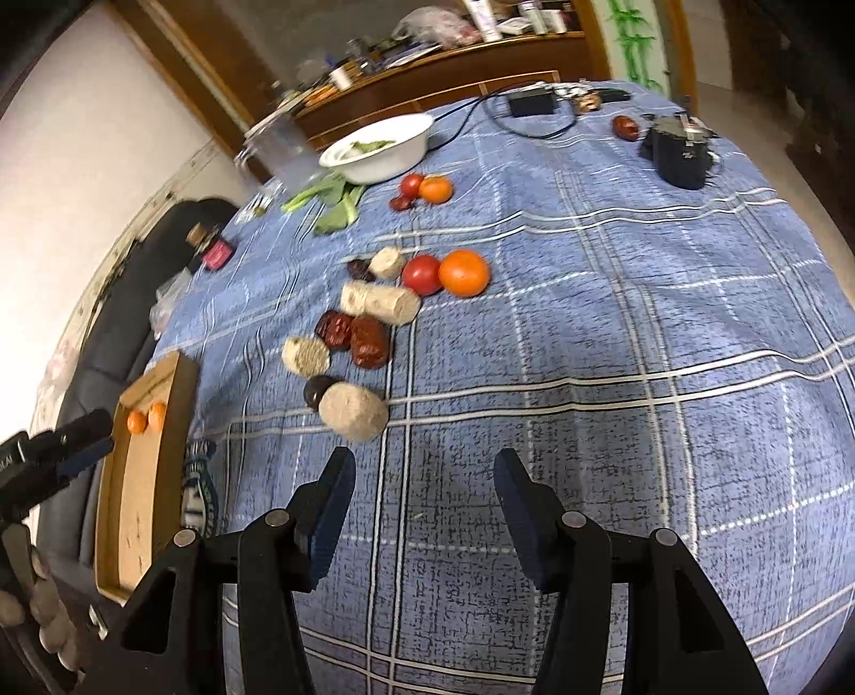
Give me the width of the red tomato at (420,276), please. about 2.7 cm
What width must the gripper clear to close on the larger orange at (464,273)? about 3.4 cm
which of the red tomato at (420,276) and the blue plaid cloth does the camera see from farther away the red tomato
I'm trying to figure out if the larger orange at (464,273) or the white bowl is closer to the camera. Which? the larger orange
